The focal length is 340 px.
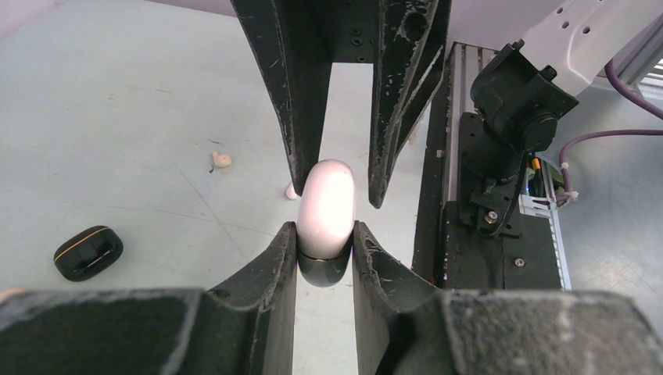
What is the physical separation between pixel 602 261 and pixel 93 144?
0.613 m

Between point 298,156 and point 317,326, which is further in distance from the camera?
point 317,326

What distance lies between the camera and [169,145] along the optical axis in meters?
0.426

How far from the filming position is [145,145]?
42.4cm

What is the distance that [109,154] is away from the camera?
411mm

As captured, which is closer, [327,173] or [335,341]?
[327,173]

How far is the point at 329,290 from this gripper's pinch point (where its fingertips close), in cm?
19.4

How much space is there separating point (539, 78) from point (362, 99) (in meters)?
0.256

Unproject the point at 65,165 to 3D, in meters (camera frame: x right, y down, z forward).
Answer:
(-0.320, -0.028, 0.397)

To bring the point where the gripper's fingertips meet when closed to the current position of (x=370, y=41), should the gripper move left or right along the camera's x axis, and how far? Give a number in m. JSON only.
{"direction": "right", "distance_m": 0.020}

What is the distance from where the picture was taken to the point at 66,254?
1.002 ft

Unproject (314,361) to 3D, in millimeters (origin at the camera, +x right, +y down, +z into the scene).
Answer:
(-16, 148, 286)

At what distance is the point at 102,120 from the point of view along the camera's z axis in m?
0.446

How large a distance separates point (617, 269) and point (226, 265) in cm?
41.2

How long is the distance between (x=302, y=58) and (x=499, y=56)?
26.7 cm

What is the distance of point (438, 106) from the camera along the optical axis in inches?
20.90

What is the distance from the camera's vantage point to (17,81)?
0.483m

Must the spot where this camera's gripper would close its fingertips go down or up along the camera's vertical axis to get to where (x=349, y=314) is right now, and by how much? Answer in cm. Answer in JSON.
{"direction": "down", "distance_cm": 10.0}

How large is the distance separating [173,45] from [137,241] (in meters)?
0.378

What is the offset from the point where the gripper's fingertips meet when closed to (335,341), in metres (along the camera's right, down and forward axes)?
(0.003, 0.118, 0.147)

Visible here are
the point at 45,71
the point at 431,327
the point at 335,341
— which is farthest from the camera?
the point at 45,71

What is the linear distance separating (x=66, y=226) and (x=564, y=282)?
20.48 inches

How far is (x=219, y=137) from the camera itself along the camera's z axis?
0.441 metres

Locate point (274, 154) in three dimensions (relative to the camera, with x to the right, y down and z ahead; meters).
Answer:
(-0.075, -0.043, 0.429)

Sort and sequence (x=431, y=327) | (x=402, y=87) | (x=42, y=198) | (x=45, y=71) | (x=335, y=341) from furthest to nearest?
1. (x=45, y=71)
2. (x=42, y=198)
3. (x=335, y=341)
4. (x=402, y=87)
5. (x=431, y=327)

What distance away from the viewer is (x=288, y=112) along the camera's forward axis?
0.473 feet

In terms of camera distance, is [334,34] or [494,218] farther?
[494,218]
